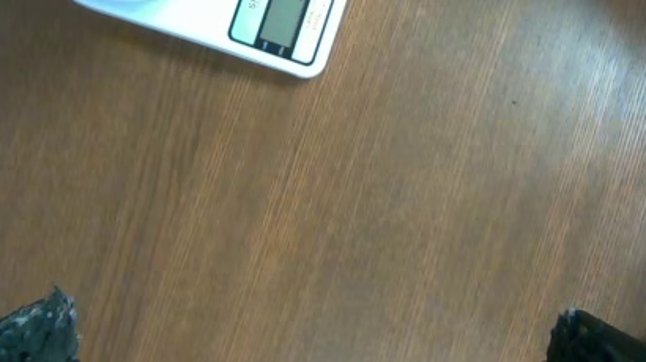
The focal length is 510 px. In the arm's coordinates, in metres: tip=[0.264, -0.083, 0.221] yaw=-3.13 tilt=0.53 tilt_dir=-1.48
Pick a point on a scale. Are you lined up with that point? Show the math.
Scale: at (254, 3)
Spot straight below the gripper: (337, 232)
Offset right in the picture ≈ -0.051 m
Offset up in the picture ≈ 0.142 m
Picture right, in the arm's axes = (cos(yaw), sin(yaw)) = (cos(-3.13), sin(-3.13)) = (-1.000, -0.012)
Picture up, in the arm's axes = (-sin(yaw), cos(yaw)) = (0.012, -1.000)
Move = offset right · picture right + offset up · picture up = -0.051 · (-1.000, -0.012) + 0.142 · (0.012, -1.000) = (0.053, -0.141) m
Goal = tip + move = (0.264, -0.083) + (0.053, -0.141) = (0.317, -0.224) m
Length of the move = √(0.053² + (-0.141)²) = 0.151 m
Lined up (within 0.02 m)? 0.151 ≥ 0.02, so no
